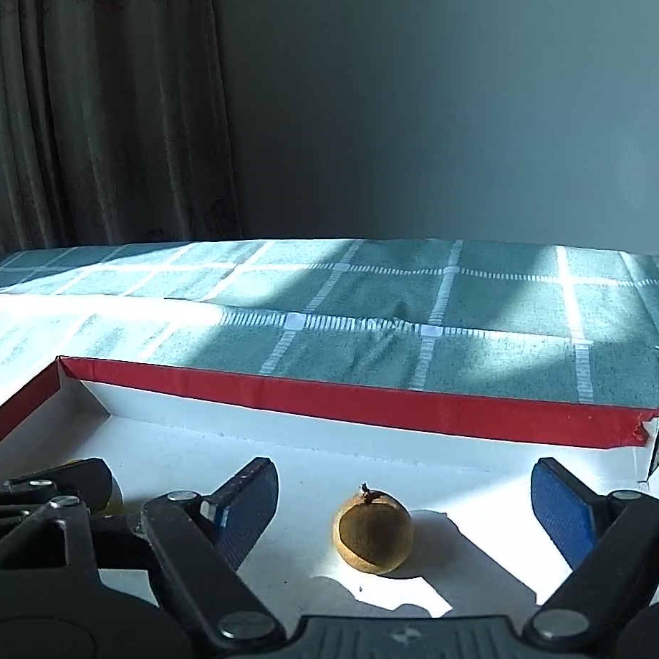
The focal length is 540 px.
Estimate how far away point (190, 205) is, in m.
1.131
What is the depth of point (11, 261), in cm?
53.3
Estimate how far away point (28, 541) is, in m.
0.068
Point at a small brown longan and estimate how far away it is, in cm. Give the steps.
Location: (372, 529)
Endpoints: (343, 503), (402, 561)
Size in pixels = √((402 - 343)² + (561 - 503)²) = 83 px
True size ≈ 2.9 cm
Distance = focal length × true size / size in pixels = 540 × 2.9 / 83 = 18.9 cm
